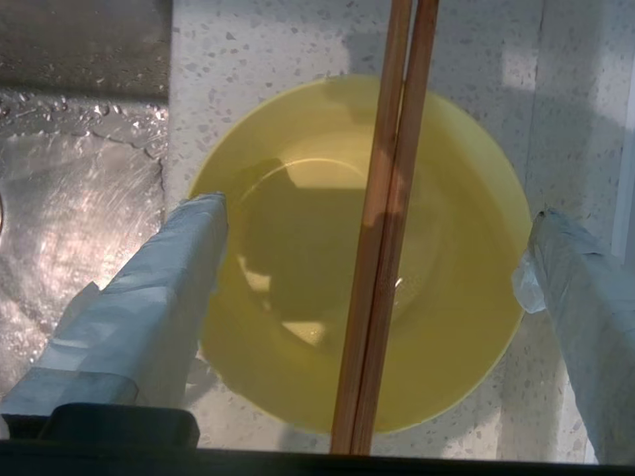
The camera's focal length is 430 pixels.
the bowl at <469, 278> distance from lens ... 172 millimetres
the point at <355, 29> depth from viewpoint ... 184 millimetres
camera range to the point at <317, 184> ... 188 millimetres
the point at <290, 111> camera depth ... 166 millimetres
